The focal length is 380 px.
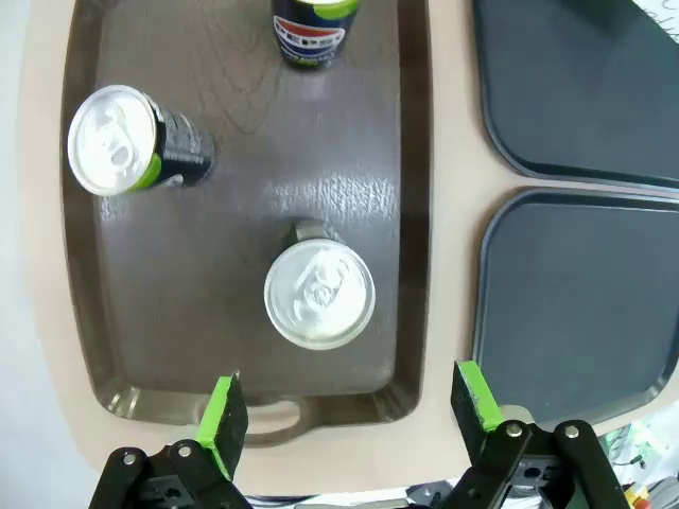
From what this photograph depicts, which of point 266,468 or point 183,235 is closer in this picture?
point 183,235

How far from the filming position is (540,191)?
0.296m

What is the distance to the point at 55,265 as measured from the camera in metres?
0.269

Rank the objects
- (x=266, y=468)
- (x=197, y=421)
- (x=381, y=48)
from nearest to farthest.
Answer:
1. (x=381, y=48)
2. (x=197, y=421)
3. (x=266, y=468)

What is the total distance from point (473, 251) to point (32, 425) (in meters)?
0.506

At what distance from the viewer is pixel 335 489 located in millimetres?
361

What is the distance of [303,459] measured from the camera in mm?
345

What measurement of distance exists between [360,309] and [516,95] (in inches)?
9.34

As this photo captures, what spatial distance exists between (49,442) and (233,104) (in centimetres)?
41.7

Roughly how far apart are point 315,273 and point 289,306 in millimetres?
20

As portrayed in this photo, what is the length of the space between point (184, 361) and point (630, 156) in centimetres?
47.3

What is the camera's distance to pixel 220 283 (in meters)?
0.289

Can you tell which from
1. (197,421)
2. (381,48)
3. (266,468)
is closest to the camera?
(381,48)

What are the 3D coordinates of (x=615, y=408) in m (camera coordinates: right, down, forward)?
(0.345, 0.173, 0.385)

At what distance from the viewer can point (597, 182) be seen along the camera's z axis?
1.007ft

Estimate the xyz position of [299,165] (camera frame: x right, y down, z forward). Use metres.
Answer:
(-0.035, -0.080, 0.274)

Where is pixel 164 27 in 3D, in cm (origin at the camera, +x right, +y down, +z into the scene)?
(-14.3, -19.4, 23.3)

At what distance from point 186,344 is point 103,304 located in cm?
8.2

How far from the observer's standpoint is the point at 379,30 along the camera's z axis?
254 mm

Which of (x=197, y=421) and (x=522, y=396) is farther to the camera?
(x=522, y=396)

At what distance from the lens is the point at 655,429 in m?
0.596

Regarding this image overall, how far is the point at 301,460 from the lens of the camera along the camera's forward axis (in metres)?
0.345

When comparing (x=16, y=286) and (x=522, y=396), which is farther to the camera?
(x=522, y=396)
